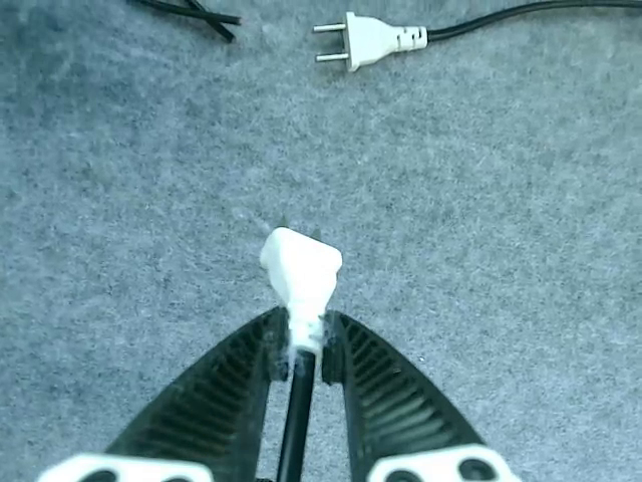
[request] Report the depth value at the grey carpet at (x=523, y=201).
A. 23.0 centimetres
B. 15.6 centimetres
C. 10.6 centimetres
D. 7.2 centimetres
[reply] A.
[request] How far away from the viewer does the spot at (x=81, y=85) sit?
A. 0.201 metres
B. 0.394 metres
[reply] A.
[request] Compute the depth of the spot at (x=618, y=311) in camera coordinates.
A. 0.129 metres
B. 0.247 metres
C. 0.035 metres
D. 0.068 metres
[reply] B.
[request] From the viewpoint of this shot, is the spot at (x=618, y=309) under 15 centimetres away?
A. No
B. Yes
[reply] A.
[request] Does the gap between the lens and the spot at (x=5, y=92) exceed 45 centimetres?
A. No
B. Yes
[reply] A.
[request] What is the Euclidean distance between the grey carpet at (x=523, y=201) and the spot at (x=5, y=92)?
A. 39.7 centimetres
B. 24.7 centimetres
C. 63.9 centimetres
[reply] B.
